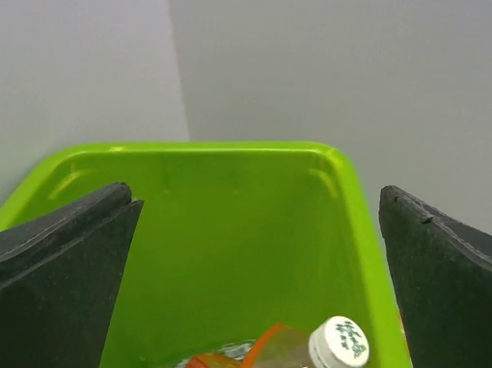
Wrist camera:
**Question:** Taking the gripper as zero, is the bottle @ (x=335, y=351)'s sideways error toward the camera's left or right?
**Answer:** right

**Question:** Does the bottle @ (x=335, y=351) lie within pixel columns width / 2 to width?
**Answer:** yes

